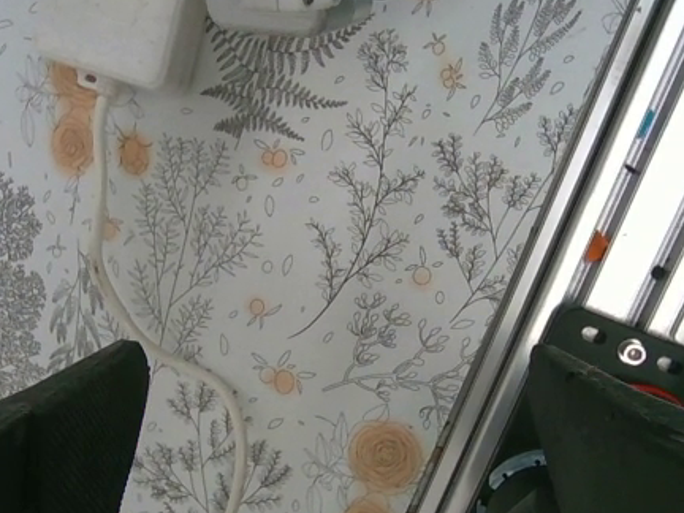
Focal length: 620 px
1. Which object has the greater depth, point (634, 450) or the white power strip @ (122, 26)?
The white power strip @ (122, 26)
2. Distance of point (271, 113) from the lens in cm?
32.0 cm
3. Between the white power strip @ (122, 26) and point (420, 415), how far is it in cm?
24.3 cm
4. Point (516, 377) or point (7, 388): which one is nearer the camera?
Point (516, 377)
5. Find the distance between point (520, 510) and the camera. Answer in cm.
20.7 cm
